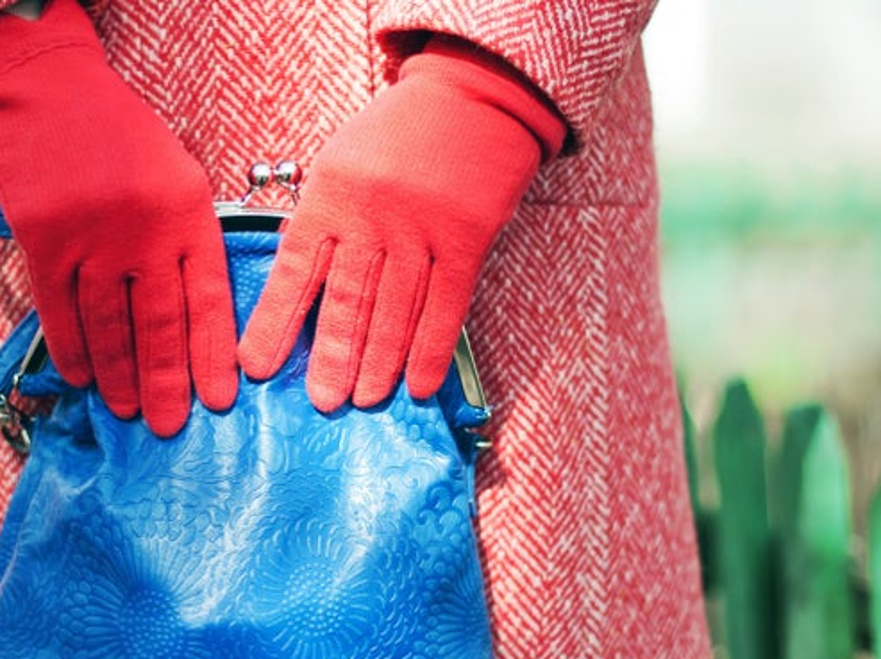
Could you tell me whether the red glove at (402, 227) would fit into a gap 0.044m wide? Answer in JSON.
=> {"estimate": false}
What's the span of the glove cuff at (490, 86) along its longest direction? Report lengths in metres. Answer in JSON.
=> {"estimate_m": 0.08}
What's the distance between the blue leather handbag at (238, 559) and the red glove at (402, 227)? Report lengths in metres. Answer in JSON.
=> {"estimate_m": 0.18}
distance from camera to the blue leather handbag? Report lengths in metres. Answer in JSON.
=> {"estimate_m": 1.23}
